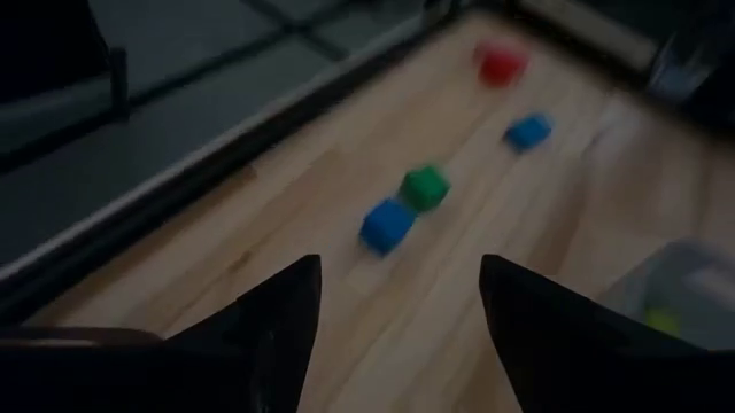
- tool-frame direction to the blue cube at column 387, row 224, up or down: down
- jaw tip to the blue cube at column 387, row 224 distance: 18 cm
